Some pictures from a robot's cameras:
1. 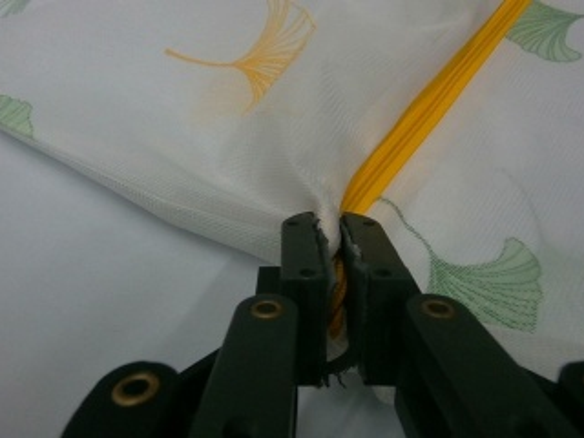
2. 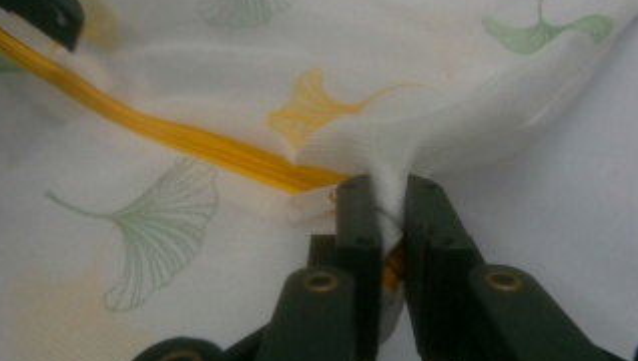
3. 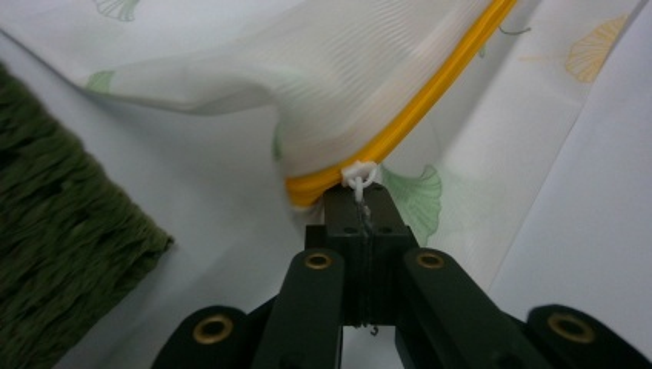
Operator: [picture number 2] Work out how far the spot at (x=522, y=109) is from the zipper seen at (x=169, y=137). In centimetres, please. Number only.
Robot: 15.2
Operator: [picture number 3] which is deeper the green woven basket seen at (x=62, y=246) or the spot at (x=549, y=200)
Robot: spot at (x=549, y=200)
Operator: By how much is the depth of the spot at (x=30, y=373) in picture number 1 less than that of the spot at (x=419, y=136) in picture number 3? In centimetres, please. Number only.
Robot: 5.8
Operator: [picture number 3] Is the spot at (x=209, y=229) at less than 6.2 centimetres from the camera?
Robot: no
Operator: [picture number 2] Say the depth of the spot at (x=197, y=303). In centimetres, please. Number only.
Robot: 13.8
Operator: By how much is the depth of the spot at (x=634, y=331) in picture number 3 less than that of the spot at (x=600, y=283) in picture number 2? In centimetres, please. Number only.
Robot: 2.6
